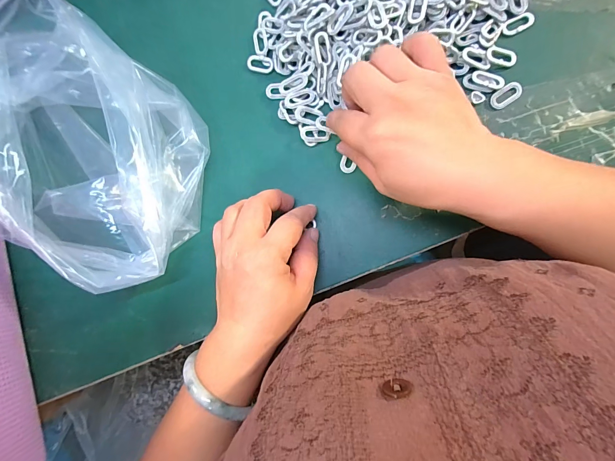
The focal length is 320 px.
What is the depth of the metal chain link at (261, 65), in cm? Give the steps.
Opposite edges: (246, 64), (273, 64)
True span ≈ 2.5 cm
Apparent span = 273 - 246 = 27 px
Depth = focal length * true span / apparent span = 320 * 2.5 / 27 = 29.6 cm
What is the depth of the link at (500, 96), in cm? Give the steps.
Opposite edges: (491, 106), (521, 85)
True span ≈ 3.0 cm
Apparent span = sqrt((521 - 491)^2 + (106 - 85)^2) = 37 px
Depth = focal length * true span / apparent span = 320 * 3.0 / 37 = 25.9 cm
